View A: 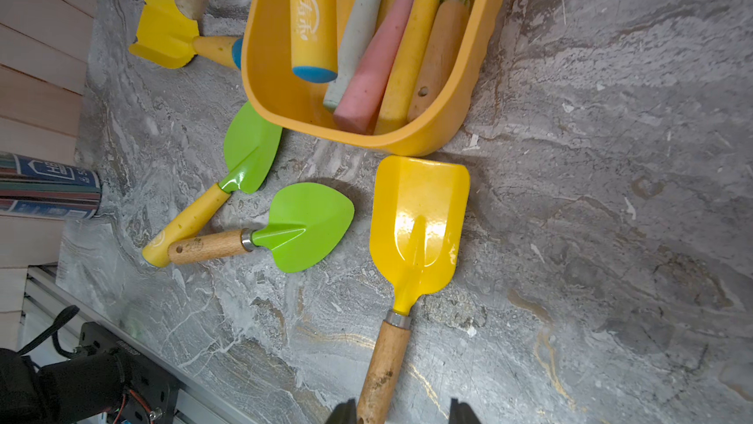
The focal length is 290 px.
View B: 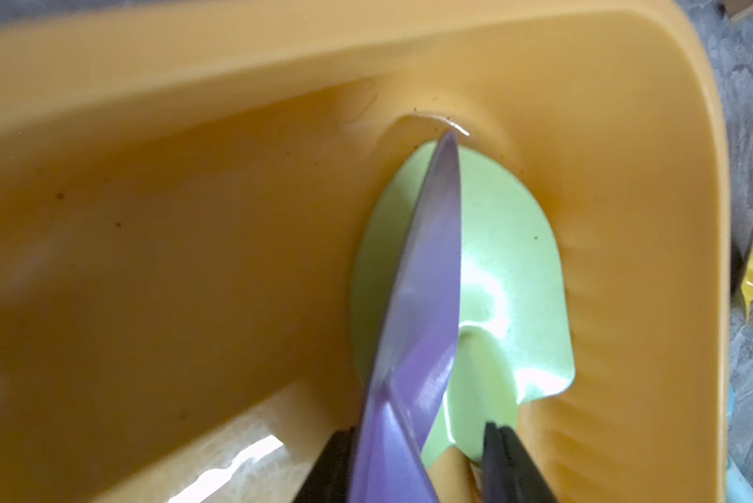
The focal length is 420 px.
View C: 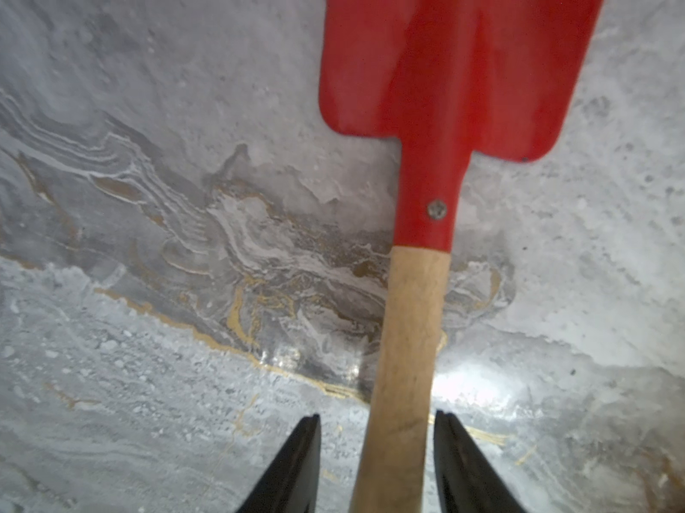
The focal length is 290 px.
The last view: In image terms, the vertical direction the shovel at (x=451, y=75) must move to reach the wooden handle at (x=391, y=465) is down.
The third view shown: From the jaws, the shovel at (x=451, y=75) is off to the right as seen in the photo.
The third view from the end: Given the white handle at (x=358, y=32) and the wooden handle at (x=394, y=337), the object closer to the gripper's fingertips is the wooden handle.
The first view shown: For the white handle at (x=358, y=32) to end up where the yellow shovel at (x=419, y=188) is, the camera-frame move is 4 centimetres to the right, 11 centimetres down and 1 centimetre back.
